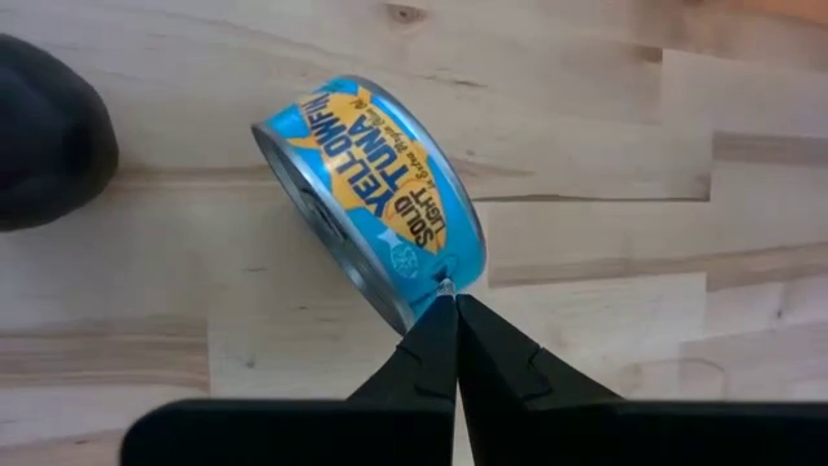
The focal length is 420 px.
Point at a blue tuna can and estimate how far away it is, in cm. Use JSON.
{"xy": [373, 194], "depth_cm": 10.5}
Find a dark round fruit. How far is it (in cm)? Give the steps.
Location: (51, 133)
Edge pixels: (59, 61), (59, 218)
Size in pixels = 218 - 61 = 157 px
True size: about 4.7 cm
Distance = focal length * true size / size in pixels = 420 * 4.7 / 157 = 12.6 cm
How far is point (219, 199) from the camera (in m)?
0.168
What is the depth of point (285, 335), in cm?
18.1
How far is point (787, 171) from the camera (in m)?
0.281
